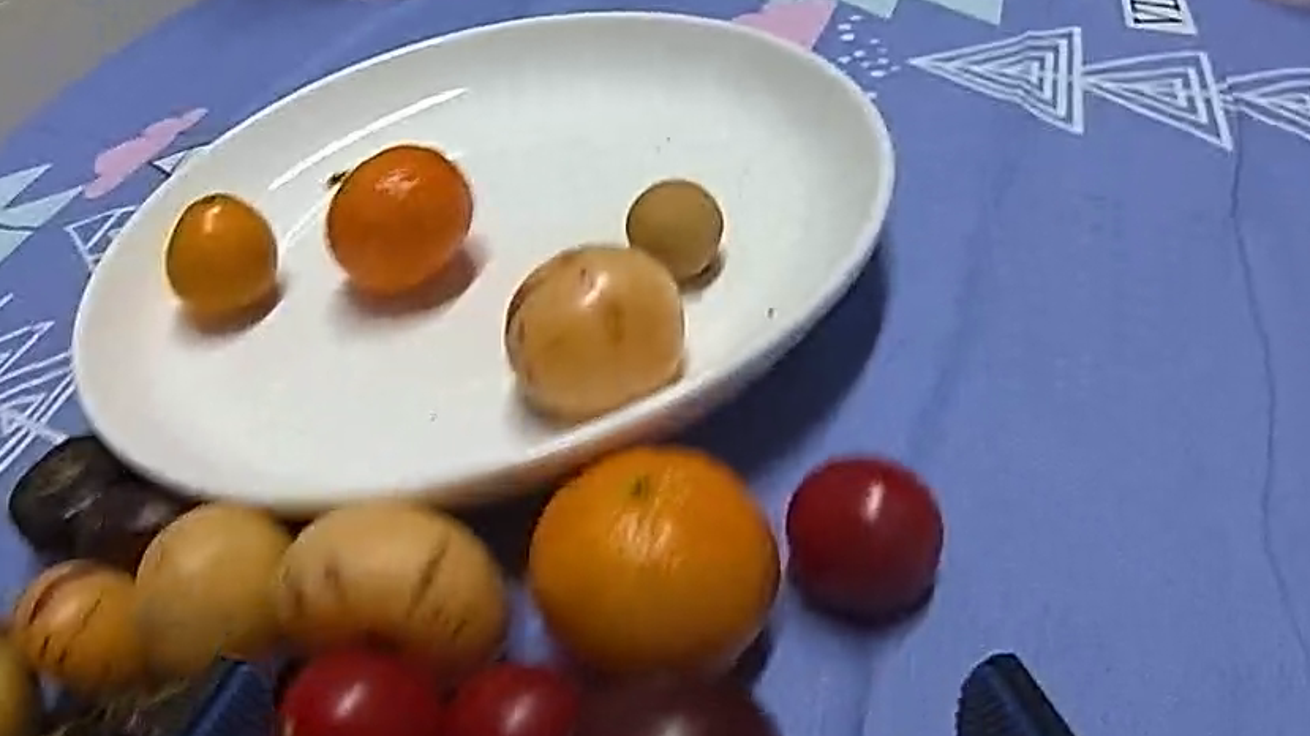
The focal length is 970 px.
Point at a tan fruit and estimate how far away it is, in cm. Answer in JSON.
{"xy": [596, 330], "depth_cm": 21.9}
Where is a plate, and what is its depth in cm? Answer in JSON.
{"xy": [754, 117], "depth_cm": 32.3}
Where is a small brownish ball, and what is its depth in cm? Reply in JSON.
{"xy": [675, 228], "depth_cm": 25.7}
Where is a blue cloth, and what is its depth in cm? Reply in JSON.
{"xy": [1181, 480], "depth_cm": 20.2}
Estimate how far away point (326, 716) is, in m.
0.162
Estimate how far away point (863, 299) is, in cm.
26.9
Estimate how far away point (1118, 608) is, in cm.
18.2
